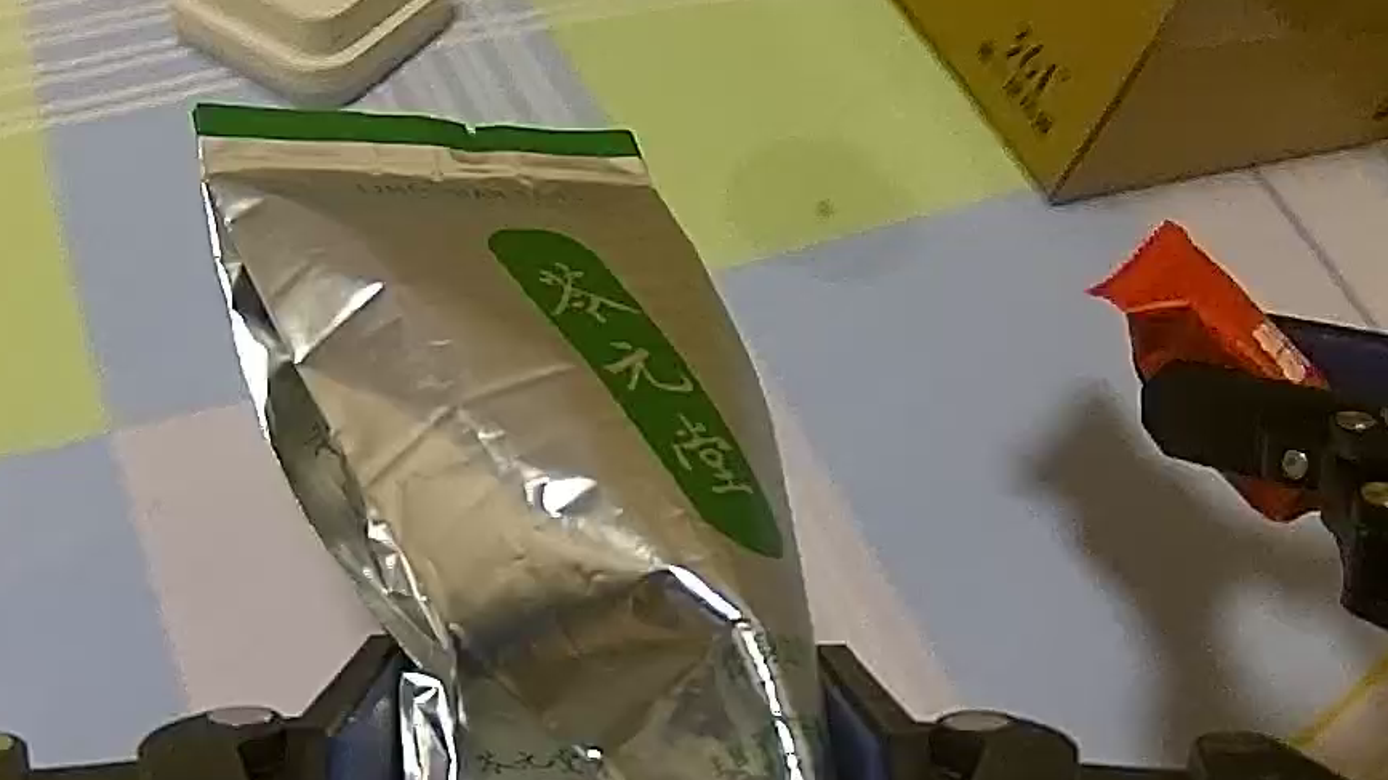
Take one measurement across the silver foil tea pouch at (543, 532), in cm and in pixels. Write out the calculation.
Actual span: about 5.3 cm
Edge pixels: (358, 588), (778, 462)
Span in pixels = sqrt((778 - 358)^2 + (588 - 462)^2) = 438 px
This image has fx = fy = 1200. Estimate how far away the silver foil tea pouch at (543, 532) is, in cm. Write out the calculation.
Depth = focal length * actual span / span in pixels = 1200 * 5.3 / 438 = 14.5 cm
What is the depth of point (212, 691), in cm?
21.1
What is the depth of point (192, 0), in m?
0.297
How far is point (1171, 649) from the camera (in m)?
0.258
